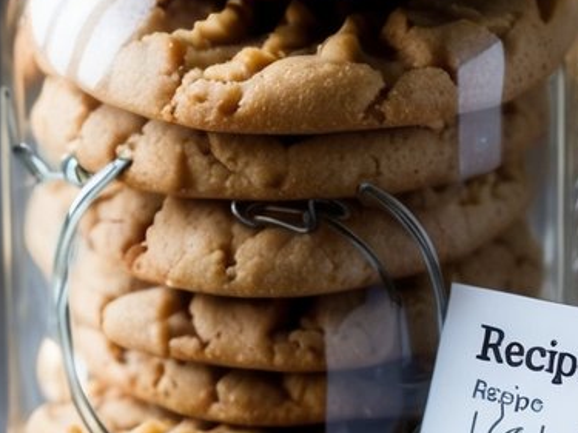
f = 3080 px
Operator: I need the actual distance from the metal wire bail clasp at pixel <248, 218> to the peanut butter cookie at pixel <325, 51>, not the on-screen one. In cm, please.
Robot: around 3.0 centimetres
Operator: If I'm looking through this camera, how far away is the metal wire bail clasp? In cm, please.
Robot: around 49.4 centimetres
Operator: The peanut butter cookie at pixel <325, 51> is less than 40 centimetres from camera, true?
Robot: no
